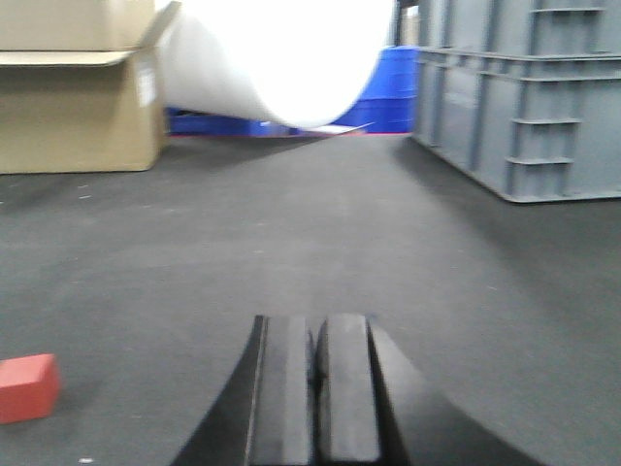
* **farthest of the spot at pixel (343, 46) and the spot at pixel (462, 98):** The spot at pixel (343, 46)
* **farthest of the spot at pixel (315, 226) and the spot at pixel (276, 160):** The spot at pixel (276, 160)
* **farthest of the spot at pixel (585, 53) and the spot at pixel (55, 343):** The spot at pixel (585, 53)
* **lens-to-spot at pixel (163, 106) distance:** 1203 mm
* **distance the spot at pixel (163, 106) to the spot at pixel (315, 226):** 663 mm
